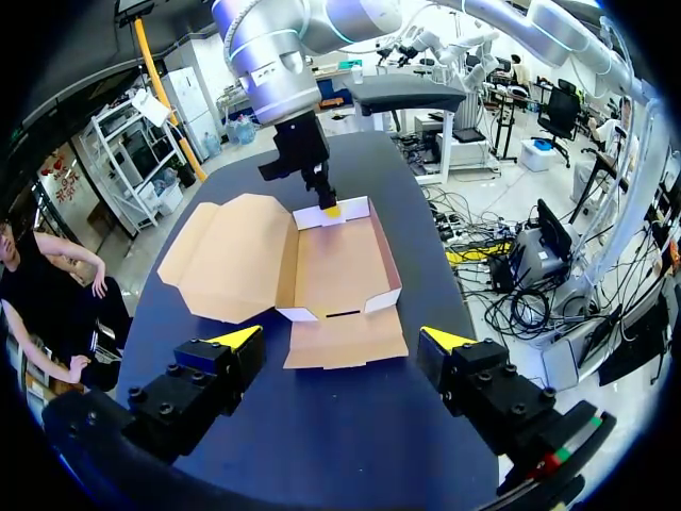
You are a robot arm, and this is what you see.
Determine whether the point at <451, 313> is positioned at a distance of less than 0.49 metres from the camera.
Yes.
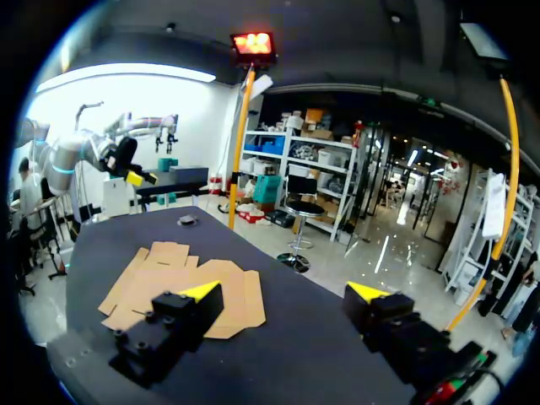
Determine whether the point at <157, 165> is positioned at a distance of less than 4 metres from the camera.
Yes.
